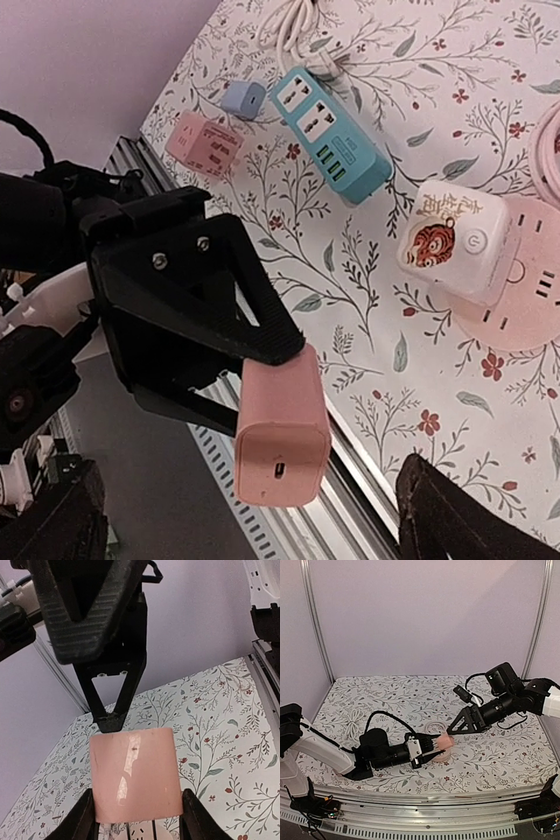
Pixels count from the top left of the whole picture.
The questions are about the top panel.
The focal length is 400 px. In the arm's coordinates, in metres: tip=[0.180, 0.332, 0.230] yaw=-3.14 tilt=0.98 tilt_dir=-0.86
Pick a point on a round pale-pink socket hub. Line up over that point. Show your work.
Round pale-pink socket hub: pixel (536, 293)
Spot straight below the gripper: (295, 469)
Error right in the picture: about 0.063 m
Error up in the picture: about 0.065 m
Picture right, in the arm's axes = (cos(yaw), sin(yaw)) = (cos(-3.14), sin(-3.14)) = (-1.000, -0.002)
Picture up, in the arm's axes = (-sin(yaw), cos(yaw)) = (0.002, -1.000)
Move = error right * picture right + error up * picture up = 0.063 * (-1.000, -0.002) + 0.065 * (0.002, -1.000) = (-0.063, -0.065) m
New position = tip + move = (0.180, 0.332) + (-0.063, -0.065) = (0.117, 0.267) m
Length of the move = sqrt((-0.063)^2 + (-0.065)^2) = 0.091 m
Lined up already (within 0.02 m)? 0.091 >= 0.02, so no
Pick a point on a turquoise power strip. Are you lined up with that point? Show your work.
Turquoise power strip: pixel (332, 133)
Spot straight below the gripper: (295, 469)
Error right in the picture: about -0.071 m, after correcting for the viewing angle (in raw pixels, the point is right of the landing spot)
Error up in the picture: about 0.229 m
Picture right, in the arm's axes = (cos(yaw), sin(yaw)) = (cos(-3.14), sin(-3.14)) = (-1.000, -0.002)
Picture up, in the arm's axes = (-sin(yaw), cos(yaw)) = (0.002, -1.000)
Move = error right * picture right + error up * picture up = -0.071 * (-1.000, -0.002) + 0.229 * (0.002, -1.000) = (0.071, -0.229) m
New position = tip + move = (0.180, 0.332) + (0.071, -0.229) = (0.251, 0.103) m
Length of the move = sqrt(0.071^2 + (-0.229)^2) = 0.240 m
Lined up (within 0.02 m)? 0.240 >= 0.02, so no
